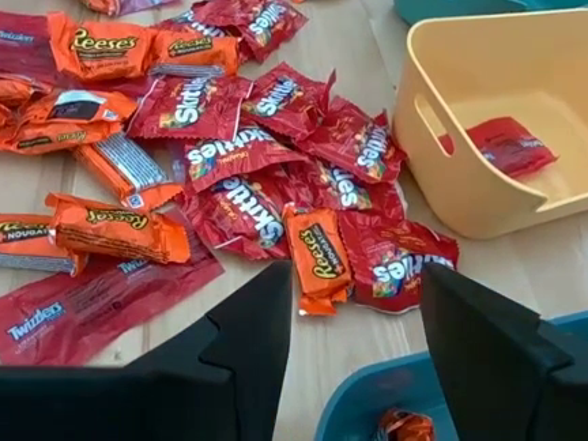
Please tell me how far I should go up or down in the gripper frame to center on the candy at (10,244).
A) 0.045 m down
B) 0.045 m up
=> A)
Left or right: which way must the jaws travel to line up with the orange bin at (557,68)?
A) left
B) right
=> B)
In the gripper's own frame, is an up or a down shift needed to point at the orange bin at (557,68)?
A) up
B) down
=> A)
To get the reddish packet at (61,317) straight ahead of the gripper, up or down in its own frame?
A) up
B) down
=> B)
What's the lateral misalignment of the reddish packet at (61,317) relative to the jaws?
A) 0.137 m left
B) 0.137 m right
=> A)
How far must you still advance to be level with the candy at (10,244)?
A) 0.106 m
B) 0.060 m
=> A)
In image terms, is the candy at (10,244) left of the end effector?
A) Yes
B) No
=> A)
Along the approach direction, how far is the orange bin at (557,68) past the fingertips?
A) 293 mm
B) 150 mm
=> A)
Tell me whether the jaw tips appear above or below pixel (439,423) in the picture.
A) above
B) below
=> A)
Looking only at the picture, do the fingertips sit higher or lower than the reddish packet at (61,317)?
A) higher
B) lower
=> A)
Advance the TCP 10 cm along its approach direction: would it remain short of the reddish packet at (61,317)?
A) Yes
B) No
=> B)
